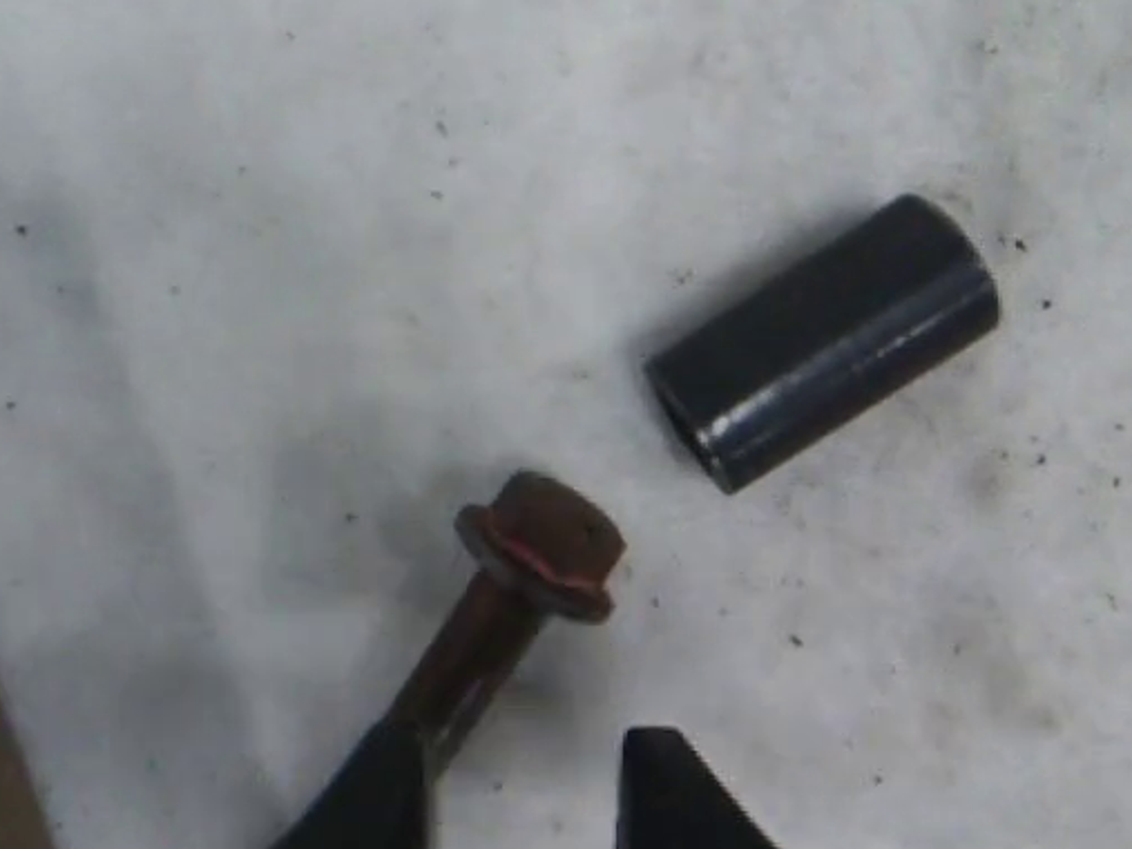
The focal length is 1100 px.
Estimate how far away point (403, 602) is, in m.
0.14
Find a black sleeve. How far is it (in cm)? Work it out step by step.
Location: (820, 340)
Edges: (782, 272), (868, 408)
Size in pixels = √((868 - 782)² + (408 - 272)²) = 161 px
Actual size ≈ 1.7 cm
Distance = focal length × actual size / size in pixels = 1100 × 1.7 / 161 = 11.6 cm
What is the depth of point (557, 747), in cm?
13.9
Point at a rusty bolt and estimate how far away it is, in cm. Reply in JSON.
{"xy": [536, 561], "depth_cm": 11.9}
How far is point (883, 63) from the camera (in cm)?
12.6
